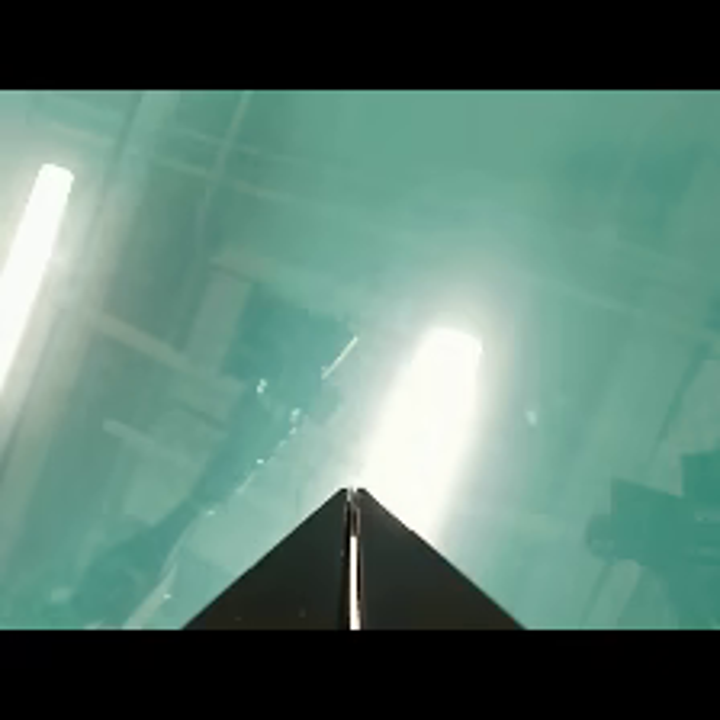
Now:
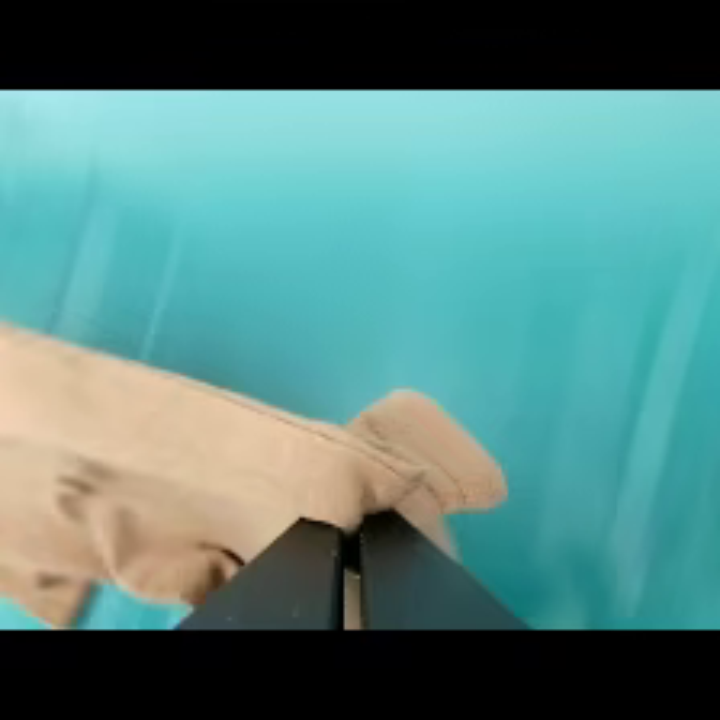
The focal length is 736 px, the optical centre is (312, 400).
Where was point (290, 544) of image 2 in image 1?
on the gripper
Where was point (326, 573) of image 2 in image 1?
on the gripper
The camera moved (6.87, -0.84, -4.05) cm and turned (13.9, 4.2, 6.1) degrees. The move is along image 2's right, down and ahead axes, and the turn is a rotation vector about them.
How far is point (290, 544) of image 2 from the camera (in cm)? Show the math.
In image 1: it moves with the camera, so can't triangulate
Estimated depth ≈ 13.4 cm
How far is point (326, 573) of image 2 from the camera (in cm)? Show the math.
In image 1: it moves with the camera, so can't triangulate
Estimated depth ≈ 12.2 cm
